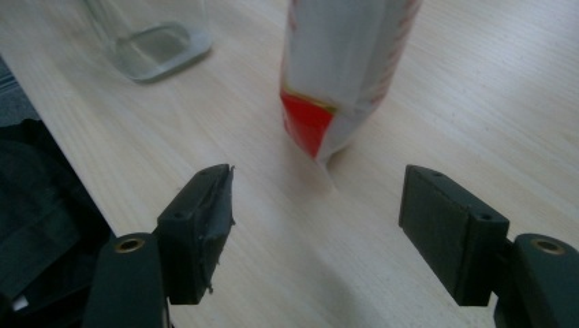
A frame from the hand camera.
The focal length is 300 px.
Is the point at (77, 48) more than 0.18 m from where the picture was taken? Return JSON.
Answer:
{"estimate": true}
